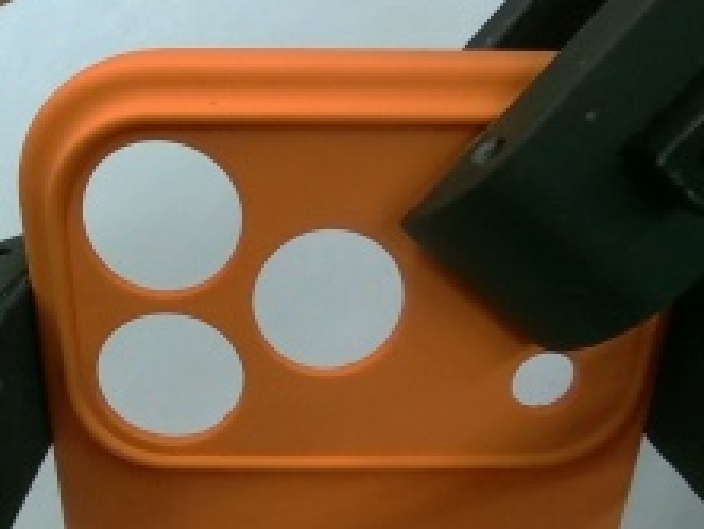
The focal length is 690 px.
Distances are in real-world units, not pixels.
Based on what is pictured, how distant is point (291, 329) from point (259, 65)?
18.2cm

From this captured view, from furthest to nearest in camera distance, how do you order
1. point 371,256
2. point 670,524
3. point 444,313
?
1. point 371,256
2. point 670,524
3. point 444,313

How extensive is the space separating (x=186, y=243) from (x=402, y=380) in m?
0.19

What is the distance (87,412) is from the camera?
80 mm

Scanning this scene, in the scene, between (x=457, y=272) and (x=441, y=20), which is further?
(x=441, y=20)

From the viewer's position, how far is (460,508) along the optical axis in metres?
0.09

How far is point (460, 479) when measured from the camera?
0.09m

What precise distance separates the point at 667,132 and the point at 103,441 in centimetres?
6.6

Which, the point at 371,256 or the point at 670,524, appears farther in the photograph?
the point at 371,256

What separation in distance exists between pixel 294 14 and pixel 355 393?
314mm

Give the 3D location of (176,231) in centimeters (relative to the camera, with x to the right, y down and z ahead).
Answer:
(-6.9, -1.3, 26.4)

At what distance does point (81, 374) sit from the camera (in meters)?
0.08

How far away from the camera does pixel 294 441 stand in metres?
0.08

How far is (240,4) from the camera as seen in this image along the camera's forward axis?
0.36m

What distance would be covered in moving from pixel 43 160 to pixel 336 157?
0.03 metres

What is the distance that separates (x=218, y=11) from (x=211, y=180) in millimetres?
122

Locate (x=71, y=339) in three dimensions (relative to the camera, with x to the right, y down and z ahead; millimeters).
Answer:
(-33, 9, 77)

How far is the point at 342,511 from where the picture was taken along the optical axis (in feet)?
0.29

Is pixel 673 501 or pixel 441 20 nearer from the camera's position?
pixel 673 501

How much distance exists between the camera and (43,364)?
0.08m

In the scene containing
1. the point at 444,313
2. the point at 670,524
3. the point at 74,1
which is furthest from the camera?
the point at 74,1

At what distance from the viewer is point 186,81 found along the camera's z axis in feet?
0.22

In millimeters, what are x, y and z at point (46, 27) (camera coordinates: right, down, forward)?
(-155, -121, 333)
